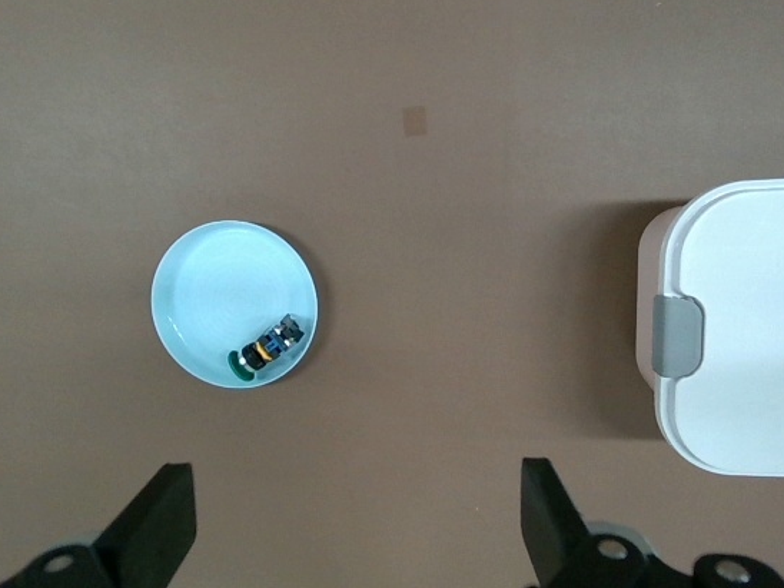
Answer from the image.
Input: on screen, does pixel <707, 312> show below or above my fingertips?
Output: Above.
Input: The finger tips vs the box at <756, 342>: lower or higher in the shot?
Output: Lower.
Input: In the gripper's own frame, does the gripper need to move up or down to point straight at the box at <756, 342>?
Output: Down.
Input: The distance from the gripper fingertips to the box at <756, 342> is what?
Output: 39.0 cm.
